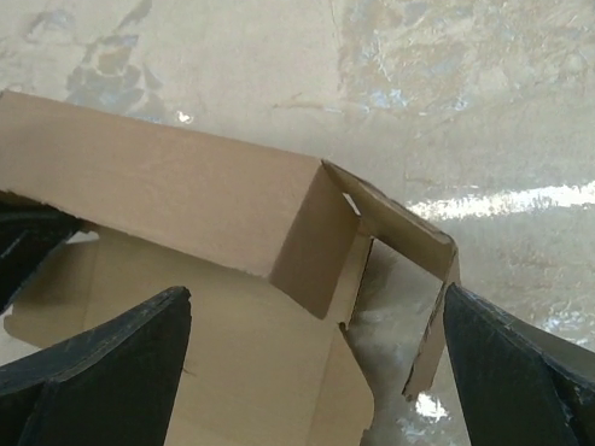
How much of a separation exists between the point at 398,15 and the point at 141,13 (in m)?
0.187

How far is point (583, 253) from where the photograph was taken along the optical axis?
0.225m

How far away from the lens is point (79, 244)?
317mm

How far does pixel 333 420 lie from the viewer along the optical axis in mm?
250

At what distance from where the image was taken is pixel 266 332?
27.5 centimetres

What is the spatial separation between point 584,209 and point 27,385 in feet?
0.793

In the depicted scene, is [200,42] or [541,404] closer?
[541,404]

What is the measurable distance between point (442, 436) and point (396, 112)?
177mm

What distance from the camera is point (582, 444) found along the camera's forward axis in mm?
68

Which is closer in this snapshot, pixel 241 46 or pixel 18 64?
pixel 241 46

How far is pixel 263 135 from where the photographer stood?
29.9cm

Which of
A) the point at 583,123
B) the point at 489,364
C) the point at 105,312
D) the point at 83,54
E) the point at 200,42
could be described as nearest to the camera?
the point at 489,364

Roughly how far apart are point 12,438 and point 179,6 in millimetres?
328

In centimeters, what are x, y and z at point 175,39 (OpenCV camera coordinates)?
(-8.4, -12.6, 33.4)

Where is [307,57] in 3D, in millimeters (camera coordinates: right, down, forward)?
(6, -102, 294)

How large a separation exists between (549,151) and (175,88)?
237 mm

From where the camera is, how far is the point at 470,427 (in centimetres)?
12.0

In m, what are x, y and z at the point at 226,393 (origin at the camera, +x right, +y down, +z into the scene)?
(-0.042, 0.101, 0.279)

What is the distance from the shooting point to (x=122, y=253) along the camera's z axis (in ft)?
1.005

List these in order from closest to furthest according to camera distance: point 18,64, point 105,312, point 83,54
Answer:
point 105,312, point 83,54, point 18,64

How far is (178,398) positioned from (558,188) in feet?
0.806

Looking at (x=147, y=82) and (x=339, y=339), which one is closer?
(x=339, y=339)

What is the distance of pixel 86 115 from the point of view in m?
0.213
